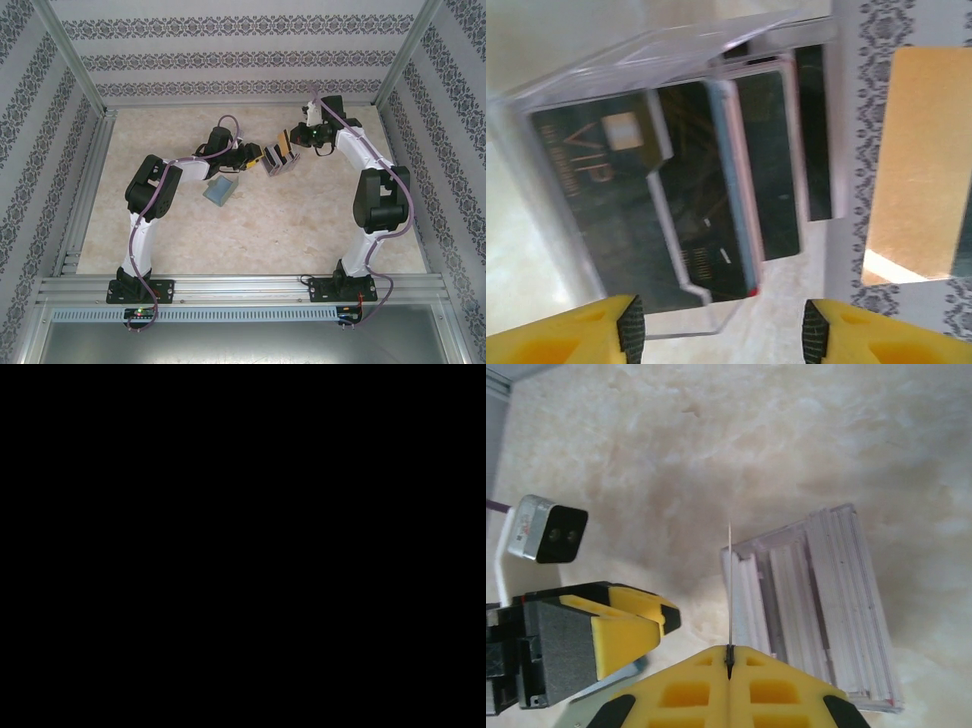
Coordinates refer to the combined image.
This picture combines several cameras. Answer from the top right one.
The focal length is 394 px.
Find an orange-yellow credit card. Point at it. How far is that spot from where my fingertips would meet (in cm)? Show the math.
Where the fingertips would meet: at (724, 316), depth ~ 9.4 cm
Orange-yellow credit card: at (937, 160), depth ~ 13.5 cm
Forward = object depth - fingertip depth = 13.5 - 9.4 = 4.1 cm
Right of the fingertips ~ 7.4 cm
Down from the fingertips ~ -3.9 cm
Total distance = sqrt(forward**2 + right**2 + down**2) = sqrt(4.1**2 + 7.4**2 + (-3.9)**2) = 9.3 cm
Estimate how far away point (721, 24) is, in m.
0.244
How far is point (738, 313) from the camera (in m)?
0.295
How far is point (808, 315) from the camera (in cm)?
8.8
